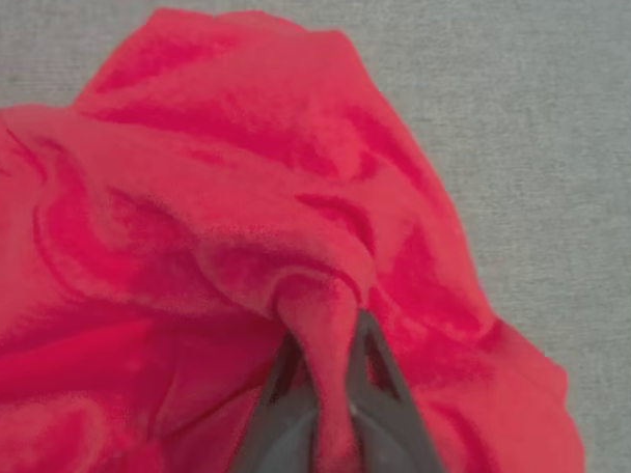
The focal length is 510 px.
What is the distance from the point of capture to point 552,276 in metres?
0.191

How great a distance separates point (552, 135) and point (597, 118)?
2.4cm

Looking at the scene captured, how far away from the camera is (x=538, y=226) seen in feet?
0.643

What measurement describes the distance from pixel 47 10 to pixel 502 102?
0.175m

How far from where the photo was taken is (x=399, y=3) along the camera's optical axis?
0.216m

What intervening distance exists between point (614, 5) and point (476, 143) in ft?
0.354

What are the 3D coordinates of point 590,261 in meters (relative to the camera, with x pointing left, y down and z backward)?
(-0.108, 0.010, -0.195)

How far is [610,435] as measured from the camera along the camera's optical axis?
180 millimetres

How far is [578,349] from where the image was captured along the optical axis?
0.186 meters

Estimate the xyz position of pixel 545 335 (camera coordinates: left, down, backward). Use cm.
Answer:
(-8.7, 3.7, -18.5)

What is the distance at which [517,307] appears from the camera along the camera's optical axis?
0.186 meters

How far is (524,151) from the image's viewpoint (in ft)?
0.669

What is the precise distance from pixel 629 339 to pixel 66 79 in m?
0.230

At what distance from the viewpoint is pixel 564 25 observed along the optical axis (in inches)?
8.92
